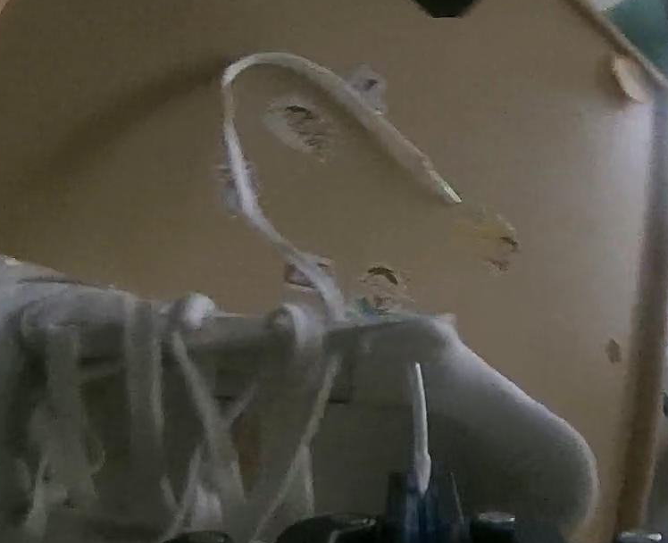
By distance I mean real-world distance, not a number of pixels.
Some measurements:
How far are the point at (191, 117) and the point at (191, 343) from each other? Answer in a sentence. Taking depth into account, the point at (191, 117) and the point at (191, 343) are 4.5 inches apart.
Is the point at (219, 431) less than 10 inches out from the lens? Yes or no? yes
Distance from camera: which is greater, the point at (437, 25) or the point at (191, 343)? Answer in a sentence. Of the point at (437, 25) and the point at (191, 343), the one with the larger depth is the point at (437, 25).
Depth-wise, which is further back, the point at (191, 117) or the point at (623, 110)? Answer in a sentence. Of the pair the point at (191, 117) and the point at (623, 110), the one farther out is the point at (623, 110).
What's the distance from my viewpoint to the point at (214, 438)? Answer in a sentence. From where the picture was taken, the point at (214, 438) is about 5.1 inches away.
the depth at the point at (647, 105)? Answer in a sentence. The point at (647, 105) has a depth from the camera of 15.4 inches.
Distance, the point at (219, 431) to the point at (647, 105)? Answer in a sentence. The estimated distance from the point at (647, 105) to the point at (219, 431) is 14.7 inches.
